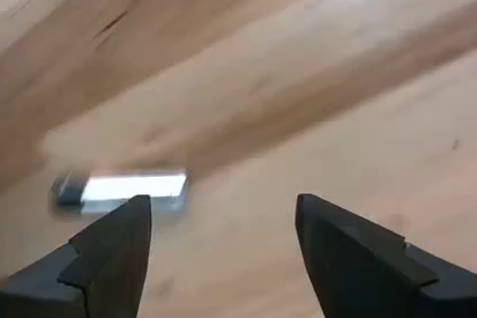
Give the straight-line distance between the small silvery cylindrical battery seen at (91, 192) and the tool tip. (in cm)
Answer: 6.3
